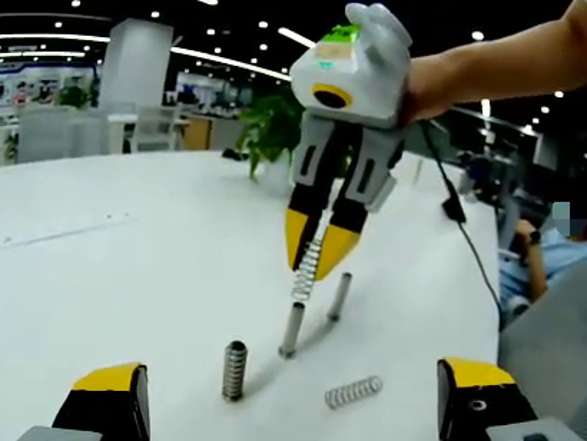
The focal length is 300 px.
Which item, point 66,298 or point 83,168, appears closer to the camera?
point 66,298

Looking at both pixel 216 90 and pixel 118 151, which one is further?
pixel 216 90

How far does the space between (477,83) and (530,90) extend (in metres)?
0.07

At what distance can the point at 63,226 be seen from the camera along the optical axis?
1.291 ft

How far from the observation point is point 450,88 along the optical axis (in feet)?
0.72

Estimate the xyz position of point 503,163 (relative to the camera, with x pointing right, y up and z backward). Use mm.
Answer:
(3390, 925, -4001)

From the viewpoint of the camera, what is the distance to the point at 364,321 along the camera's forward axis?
0.34 m

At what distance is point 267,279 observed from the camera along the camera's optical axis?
1.286 ft

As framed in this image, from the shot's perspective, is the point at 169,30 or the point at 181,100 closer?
the point at 169,30

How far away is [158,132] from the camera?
111.34 inches

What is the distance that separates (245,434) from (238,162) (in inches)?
41.32

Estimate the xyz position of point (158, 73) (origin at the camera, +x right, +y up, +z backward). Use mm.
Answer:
(-2506, 2752, -4788)

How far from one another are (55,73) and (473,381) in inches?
273.88

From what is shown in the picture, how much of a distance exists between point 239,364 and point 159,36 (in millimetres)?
6143

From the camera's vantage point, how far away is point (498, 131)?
4.62 m

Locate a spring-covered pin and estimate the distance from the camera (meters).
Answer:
(236, 370), 0.191 meters

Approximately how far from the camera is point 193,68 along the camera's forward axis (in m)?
5.48

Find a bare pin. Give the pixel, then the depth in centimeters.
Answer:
(340, 294), 32.4 centimeters

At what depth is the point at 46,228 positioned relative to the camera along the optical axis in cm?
37.5

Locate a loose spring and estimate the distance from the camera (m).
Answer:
(351,391), 0.225 m
